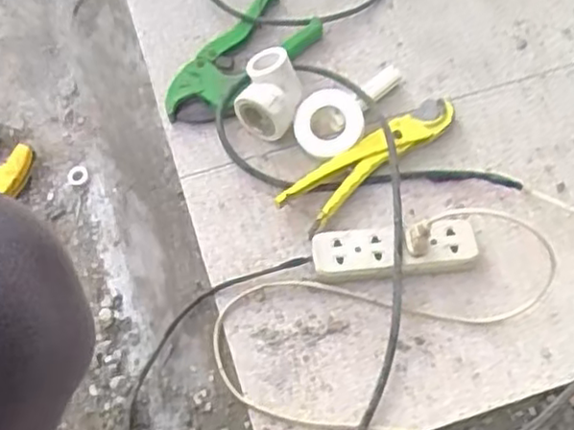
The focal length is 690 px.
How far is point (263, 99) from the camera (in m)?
0.67
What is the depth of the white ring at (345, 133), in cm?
69.0
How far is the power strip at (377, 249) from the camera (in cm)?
62.6
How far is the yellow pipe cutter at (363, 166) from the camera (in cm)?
67.8
